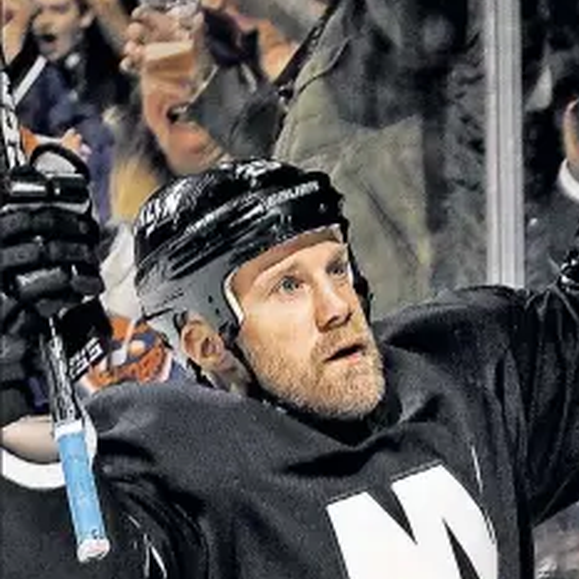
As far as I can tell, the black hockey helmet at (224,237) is 2.77 m from the camera.
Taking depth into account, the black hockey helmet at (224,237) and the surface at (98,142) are 0.27 m apart.
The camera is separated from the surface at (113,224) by 2.90 m.
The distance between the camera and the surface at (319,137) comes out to 2.90 m.
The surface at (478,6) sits 2.90 m from the camera.
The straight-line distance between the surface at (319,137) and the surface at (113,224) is 0.26 m.
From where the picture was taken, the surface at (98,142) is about 2.95 m away.
